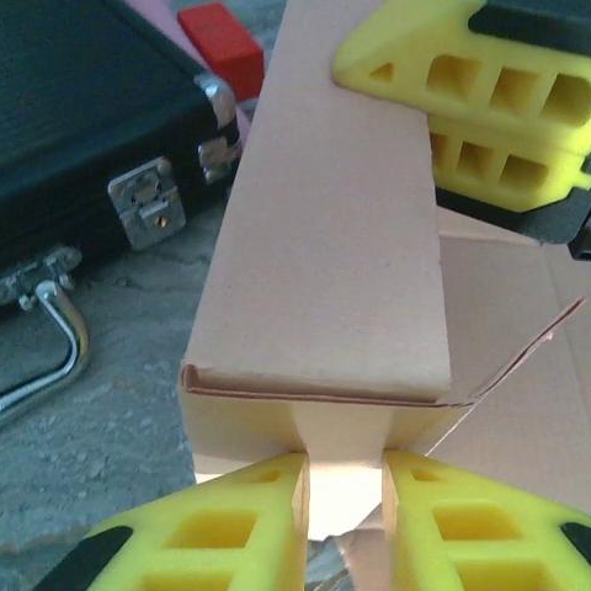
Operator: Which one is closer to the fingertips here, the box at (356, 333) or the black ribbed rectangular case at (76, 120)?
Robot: box
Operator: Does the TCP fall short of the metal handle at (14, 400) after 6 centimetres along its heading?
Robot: yes
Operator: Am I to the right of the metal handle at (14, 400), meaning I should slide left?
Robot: yes
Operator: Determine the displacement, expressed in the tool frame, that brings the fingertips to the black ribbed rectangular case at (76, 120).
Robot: left 9.9 centimetres, up 5.4 centimetres, forward 12.0 centimetres
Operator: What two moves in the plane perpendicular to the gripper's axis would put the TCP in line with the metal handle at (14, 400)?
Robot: left 12.1 centimetres, down 3.9 centimetres
